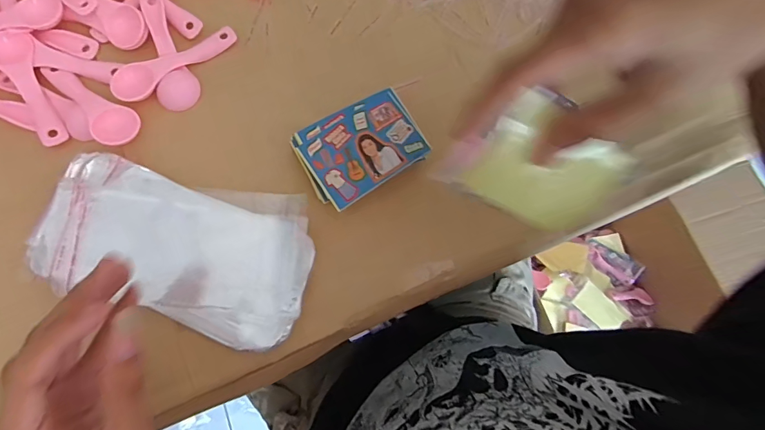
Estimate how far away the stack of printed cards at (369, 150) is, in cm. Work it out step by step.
Edges: (311, 182), (412, 118)
Real span across the line of sight ≈ 9.8 cm
Apparent span = sqrt((412 - 311)^2 + (182 - 118)^2) = 120 px
Focal length ≈ 400 px
Depth = focal length * real span / apparent span = 400 * 9.8 / 120 = 32.7 cm
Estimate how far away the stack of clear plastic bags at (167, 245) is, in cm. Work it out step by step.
Edges: (44, 213), (306, 284)
Real span across the line of sight ≈ 20.5 cm
Apparent span = sqrt((306 - 44)^2 + (284 - 213)^2) = 271 px
Depth = focal length * real span / apparent span = 400 * 20.5 / 271 = 30.3 cm
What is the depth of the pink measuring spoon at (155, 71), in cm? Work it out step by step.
Edges: (109, 87), (236, 40)
Real span across the line of sight ≈ 11.9 cm
Apparent span = sqrt((236 - 109)^2 + (87 - 40)^2) = 135 px
Depth = focal length * real span / apparent span = 400 * 11.9 / 135 = 35.3 cm
